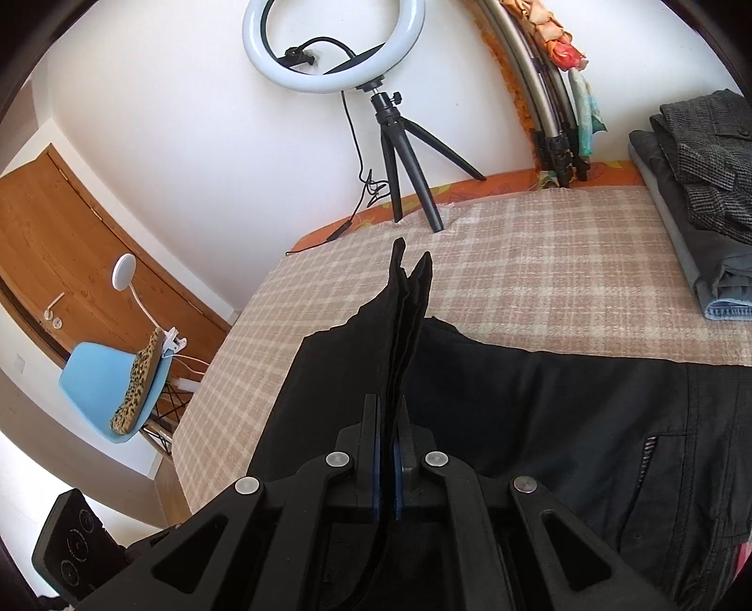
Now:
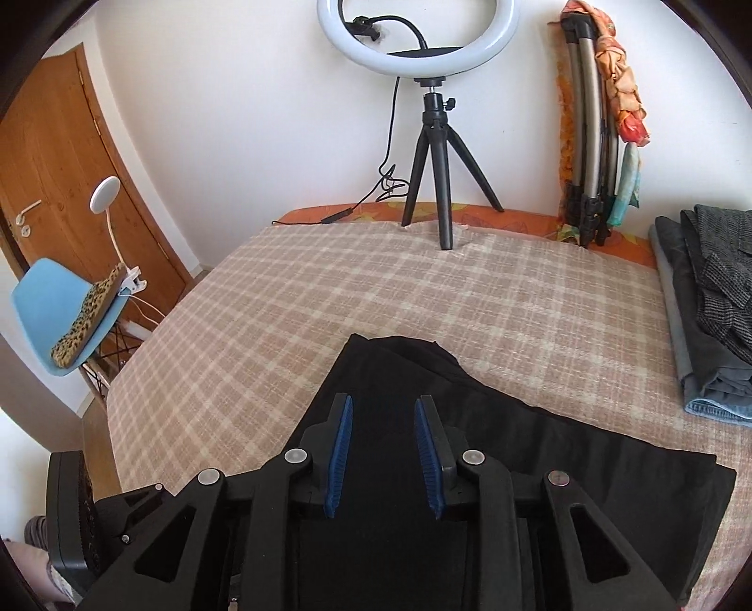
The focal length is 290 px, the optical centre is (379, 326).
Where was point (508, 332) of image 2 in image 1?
[505, 289]
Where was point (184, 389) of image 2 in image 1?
[236, 420]
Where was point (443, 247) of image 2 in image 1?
[434, 230]
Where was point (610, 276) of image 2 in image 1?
[599, 206]
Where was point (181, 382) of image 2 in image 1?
[233, 415]
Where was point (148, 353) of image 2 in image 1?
[201, 400]
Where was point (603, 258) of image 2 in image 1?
[588, 192]
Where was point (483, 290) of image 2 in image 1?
[477, 258]
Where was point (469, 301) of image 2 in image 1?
[466, 272]
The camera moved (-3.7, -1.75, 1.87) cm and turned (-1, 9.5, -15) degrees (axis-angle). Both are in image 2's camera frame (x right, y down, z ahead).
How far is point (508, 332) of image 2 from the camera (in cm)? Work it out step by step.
In image 1: (505, 289)
Lens distortion: too large to triangulate
Depth ≈ 24.1 cm
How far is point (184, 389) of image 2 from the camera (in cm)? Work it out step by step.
In image 1: (236, 420)
Lens distortion: too large to triangulate
Depth ≈ 30.9 cm
